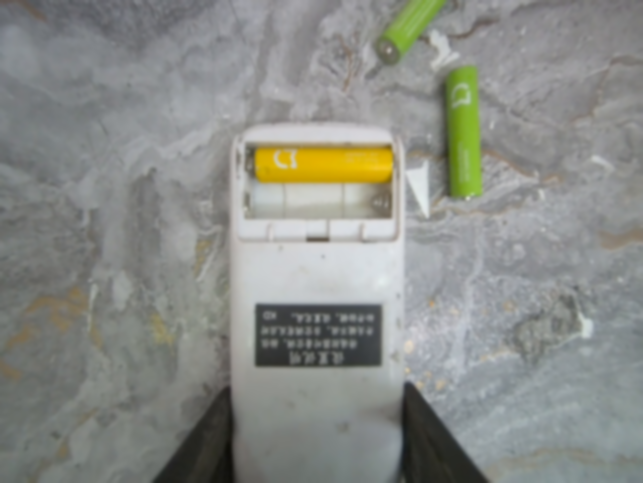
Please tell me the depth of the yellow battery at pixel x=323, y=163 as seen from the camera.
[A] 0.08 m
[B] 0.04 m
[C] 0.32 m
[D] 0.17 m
[A]
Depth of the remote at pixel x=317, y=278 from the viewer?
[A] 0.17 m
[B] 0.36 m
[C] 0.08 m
[C]
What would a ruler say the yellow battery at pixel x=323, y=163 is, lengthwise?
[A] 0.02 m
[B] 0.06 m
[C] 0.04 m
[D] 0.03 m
[C]
